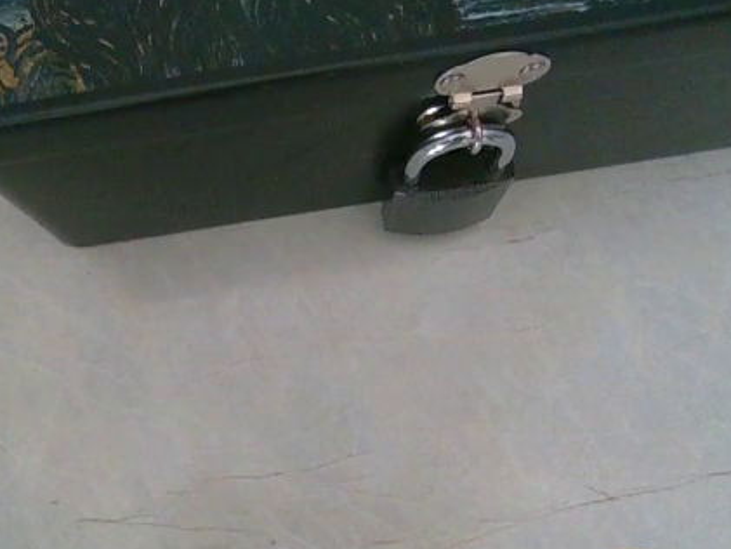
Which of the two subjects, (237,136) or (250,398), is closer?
(237,136)

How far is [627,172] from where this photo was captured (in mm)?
224

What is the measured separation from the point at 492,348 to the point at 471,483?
4.0 cm

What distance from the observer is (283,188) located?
0.19 metres

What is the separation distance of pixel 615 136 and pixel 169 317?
13.7 cm

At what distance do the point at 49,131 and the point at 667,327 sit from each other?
0.586 ft

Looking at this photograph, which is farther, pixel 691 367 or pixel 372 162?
pixel 691 367

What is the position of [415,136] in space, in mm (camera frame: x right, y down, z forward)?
(11, -32, 167)

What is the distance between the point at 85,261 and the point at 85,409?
4.6cm

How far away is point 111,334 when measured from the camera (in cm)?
20.2

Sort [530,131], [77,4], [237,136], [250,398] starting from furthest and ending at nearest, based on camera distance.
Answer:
1. [250,398]
2. [530,131]
3. [237,136]
4. [77,4]

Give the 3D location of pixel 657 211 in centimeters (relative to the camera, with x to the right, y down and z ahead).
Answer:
(8.8, -1.9, 22.2)

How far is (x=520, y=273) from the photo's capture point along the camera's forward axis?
0.21 meters

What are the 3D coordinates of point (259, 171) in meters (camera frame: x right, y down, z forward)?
(-0.027, -0.026, 0.174)

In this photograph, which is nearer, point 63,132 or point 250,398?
point 63,132

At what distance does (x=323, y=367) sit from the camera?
0.20m

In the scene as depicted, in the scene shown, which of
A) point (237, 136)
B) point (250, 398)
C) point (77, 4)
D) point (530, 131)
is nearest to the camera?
point (77, 4)

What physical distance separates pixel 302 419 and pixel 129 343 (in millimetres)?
58

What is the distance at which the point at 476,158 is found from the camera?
177mm

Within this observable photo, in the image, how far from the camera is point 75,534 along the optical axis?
0.19 meters

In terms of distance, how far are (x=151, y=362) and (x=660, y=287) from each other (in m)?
0.15

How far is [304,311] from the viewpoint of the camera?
20.7 cm

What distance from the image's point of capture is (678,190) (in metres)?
0.22
